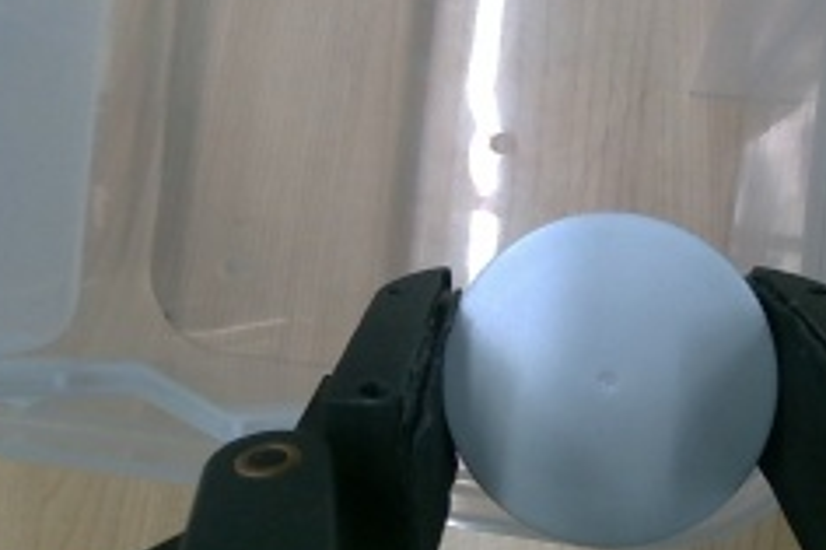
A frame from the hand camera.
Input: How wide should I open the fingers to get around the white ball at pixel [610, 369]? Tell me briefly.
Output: The width across the white ball at pixel [610, 369] works out to 39 mm.
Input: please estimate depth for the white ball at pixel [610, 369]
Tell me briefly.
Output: From the lens, the white ball at pixel [610, 369] is about 88 mm away.
